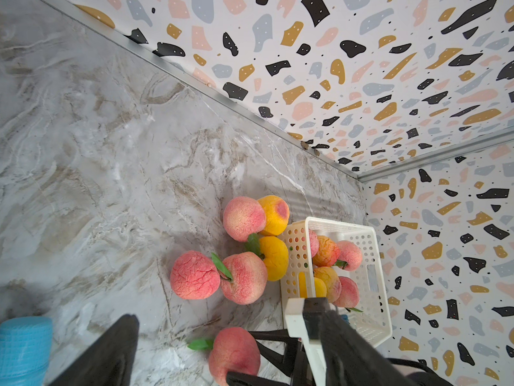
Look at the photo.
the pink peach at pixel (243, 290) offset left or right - Right 1.9 centimeters
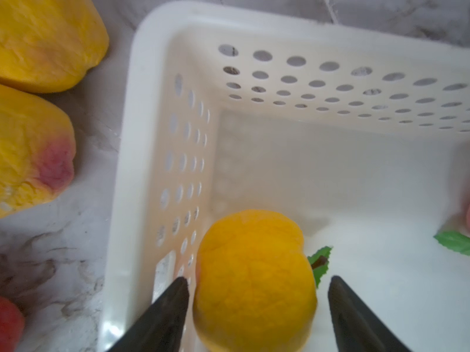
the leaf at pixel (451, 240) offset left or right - Right 14.5 centimeters
